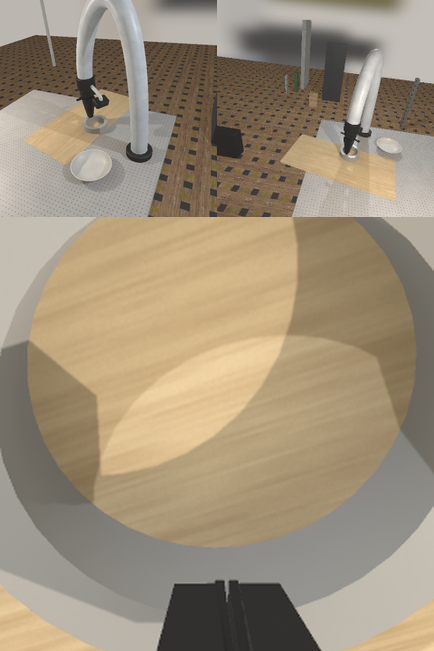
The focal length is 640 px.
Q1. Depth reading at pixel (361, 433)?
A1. 13.1 centimetres

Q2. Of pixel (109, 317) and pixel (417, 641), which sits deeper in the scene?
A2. pixel (417, 641)

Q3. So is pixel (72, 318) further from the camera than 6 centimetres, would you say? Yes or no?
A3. yes

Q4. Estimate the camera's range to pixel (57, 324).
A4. 11.9 centimetres

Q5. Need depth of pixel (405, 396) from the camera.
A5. 12.9 centimetres

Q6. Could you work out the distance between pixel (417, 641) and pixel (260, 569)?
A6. 4.9 centimetres

